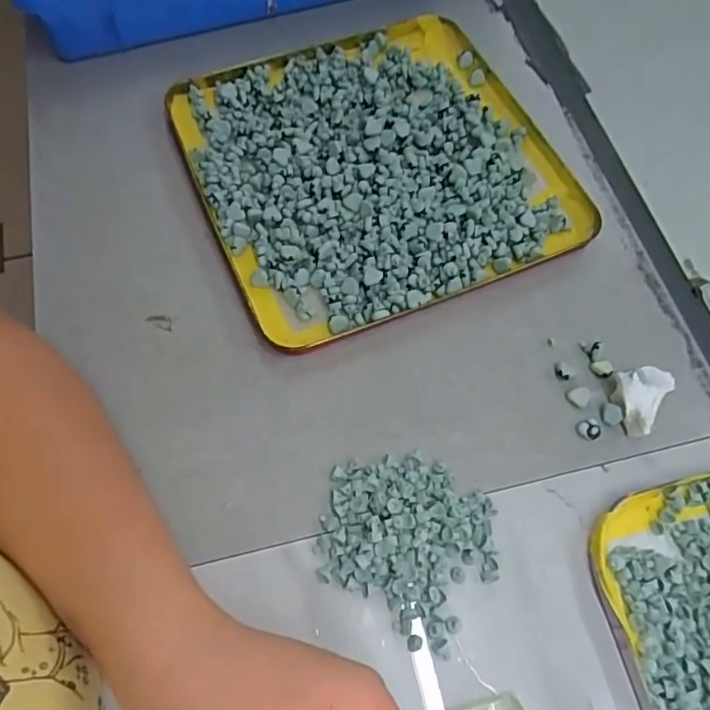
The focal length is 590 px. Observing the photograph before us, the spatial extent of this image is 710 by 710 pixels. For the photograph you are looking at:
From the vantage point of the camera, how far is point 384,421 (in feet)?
1.115

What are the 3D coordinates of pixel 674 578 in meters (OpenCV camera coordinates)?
(0.166, 0.116, 0.303)

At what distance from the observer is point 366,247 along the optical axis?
37.5 cm

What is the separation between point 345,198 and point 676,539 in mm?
281

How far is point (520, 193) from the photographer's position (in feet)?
1.320

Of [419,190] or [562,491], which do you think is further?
[419,190]

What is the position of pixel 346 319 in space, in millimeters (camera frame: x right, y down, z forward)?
(-5, -22, 358)

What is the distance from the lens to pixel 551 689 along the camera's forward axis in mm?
286

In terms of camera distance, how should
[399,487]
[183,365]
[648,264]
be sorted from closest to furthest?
1. [399,487]
2. [183,365]
3. [648,264]

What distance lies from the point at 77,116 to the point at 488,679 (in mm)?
483

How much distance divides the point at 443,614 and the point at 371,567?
0.140ft

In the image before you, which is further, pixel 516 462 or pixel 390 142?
pixel 390 142

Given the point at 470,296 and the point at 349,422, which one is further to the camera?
the point at 470,296

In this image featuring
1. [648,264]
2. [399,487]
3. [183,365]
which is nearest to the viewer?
[399,487]

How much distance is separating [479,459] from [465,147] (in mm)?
219

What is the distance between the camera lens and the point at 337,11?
1.710 feet

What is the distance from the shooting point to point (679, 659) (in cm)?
28.8

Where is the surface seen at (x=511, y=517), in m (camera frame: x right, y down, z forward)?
(0.086, 0.089, 0.321)

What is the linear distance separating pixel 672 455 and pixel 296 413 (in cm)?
22.0

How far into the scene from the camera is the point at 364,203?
38.5 cm

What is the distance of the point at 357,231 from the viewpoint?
1.247ft

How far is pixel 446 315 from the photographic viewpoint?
37.8cm

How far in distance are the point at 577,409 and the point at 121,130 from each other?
0.389 meters
